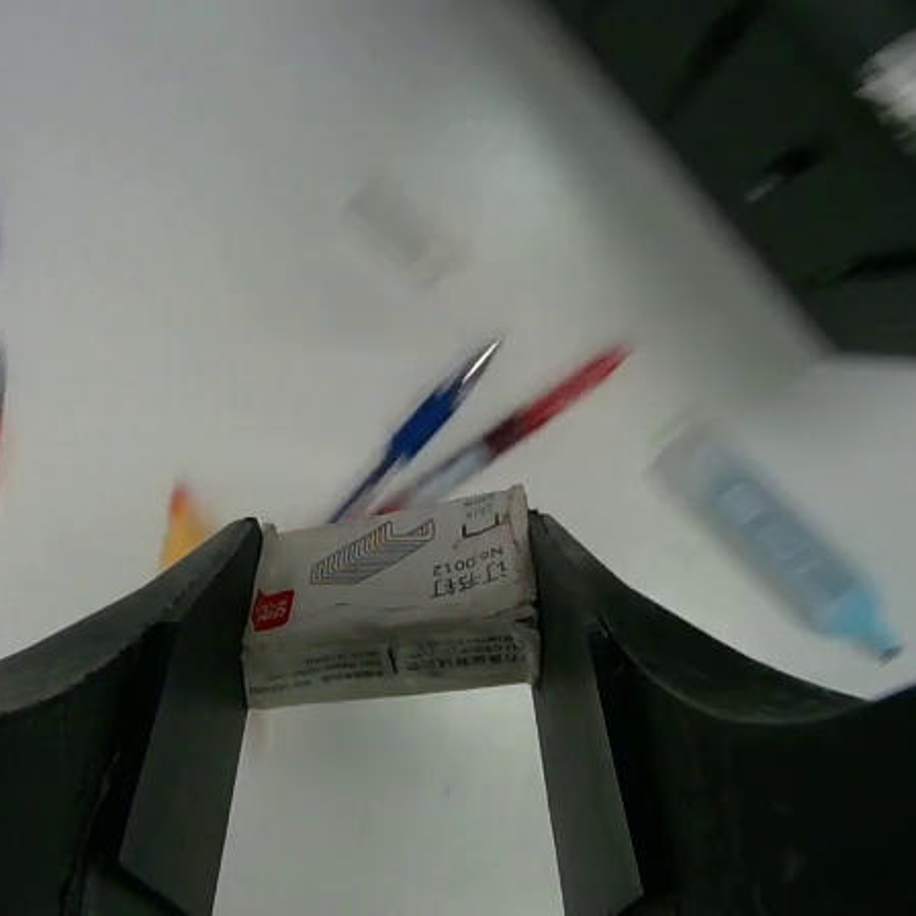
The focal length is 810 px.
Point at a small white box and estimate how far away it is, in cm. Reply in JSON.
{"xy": [414, 600], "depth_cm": 12.7}
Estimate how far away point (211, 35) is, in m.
0.28
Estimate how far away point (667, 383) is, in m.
0.28
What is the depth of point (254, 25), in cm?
27.6
